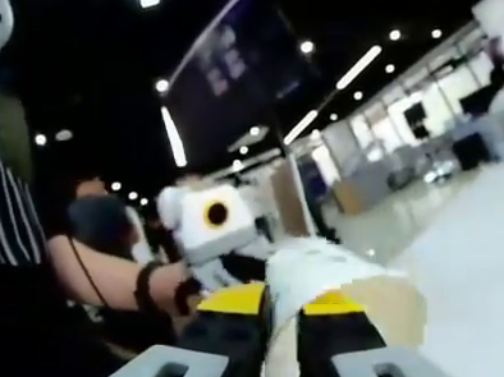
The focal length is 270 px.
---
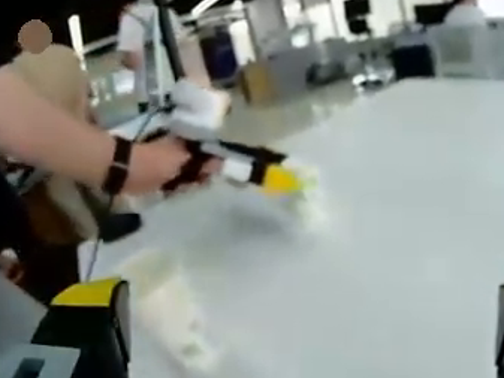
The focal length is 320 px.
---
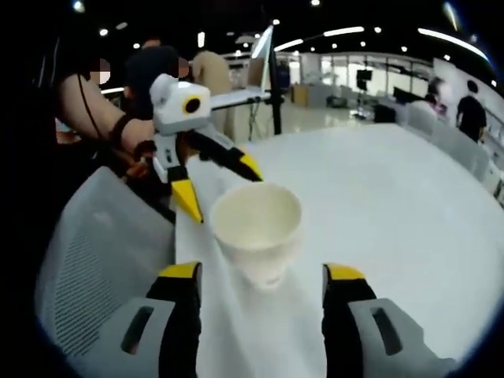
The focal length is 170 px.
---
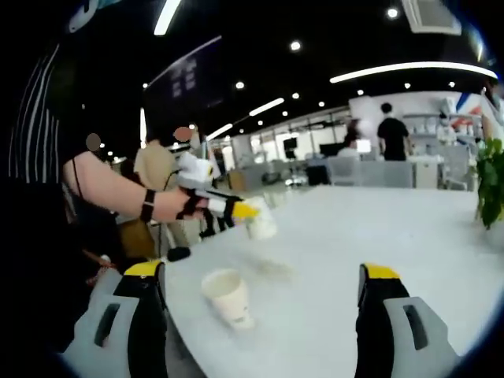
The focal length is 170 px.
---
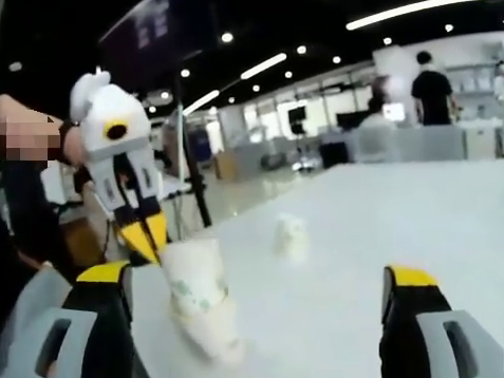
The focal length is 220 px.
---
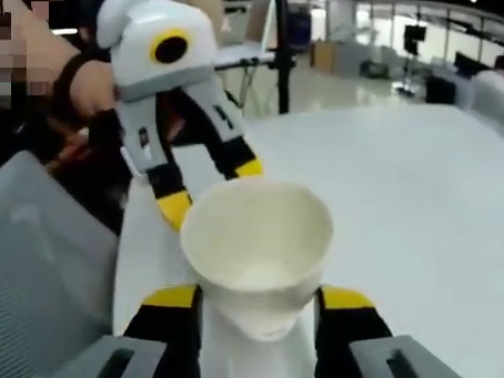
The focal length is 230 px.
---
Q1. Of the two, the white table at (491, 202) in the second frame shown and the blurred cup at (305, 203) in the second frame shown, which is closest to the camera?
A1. The white table.

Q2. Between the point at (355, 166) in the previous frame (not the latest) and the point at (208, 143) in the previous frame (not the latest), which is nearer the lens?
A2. The point at (355, 166) in the previous frame (not the latest).

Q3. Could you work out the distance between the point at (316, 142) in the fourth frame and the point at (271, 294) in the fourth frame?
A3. 580 centimeters.

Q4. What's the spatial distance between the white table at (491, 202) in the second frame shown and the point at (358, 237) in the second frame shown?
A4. 18 centimeters.

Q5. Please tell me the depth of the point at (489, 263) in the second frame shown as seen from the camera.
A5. 25 centimeters.

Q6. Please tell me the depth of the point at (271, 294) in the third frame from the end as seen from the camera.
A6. 32 centimeters.

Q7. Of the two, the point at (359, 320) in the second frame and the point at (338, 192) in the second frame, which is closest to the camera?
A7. The point at (359, 320) in the second frame.

